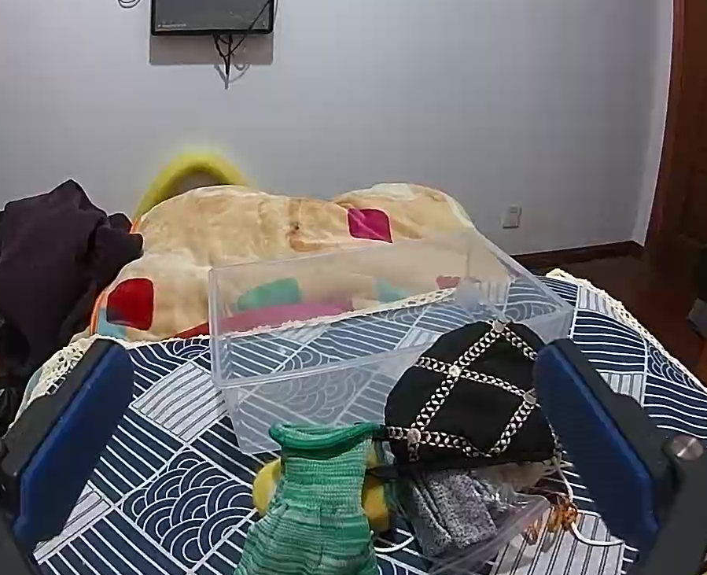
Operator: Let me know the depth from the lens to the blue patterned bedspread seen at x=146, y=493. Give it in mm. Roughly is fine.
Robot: About 285 mm.
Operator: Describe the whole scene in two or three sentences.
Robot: A clear plastic box sits on a blue and white patterned cloth, with a black item crossed by chain-like trim, a green knitted item and other small things in front of it. Behind the box is a cream blanket with colored patches, with dark clothing to the left, against a plain pale wall. Two blue-padded gripper fingers reach in from the left and right edges.
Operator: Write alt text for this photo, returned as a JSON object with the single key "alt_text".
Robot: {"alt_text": "Gripper's view of a clear plastic box and a pile of small items on a blue and white patterned cloth, with a cream blanket behind."}
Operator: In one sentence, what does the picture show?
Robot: It shows a gripper's two blue-padded fingers in front of a clear plastic box and several fabric items on a patterned bedspread in a room.
